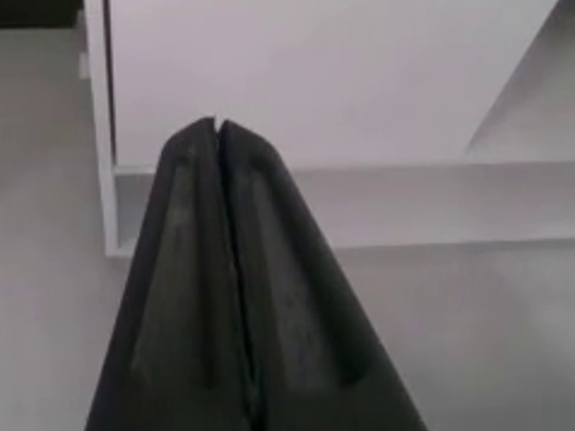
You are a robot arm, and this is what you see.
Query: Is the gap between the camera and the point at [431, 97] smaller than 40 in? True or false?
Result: True
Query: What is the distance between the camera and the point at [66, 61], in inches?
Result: Approximately 32.0 in.
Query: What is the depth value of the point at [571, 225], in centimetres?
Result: Its depth is about 76.8 cm.
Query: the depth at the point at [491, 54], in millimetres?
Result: The point at [491, 54] sits about 538 mm away.
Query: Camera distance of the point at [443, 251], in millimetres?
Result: About 777 mm.
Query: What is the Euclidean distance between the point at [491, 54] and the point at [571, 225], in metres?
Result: Around 0.284 m, point to point.
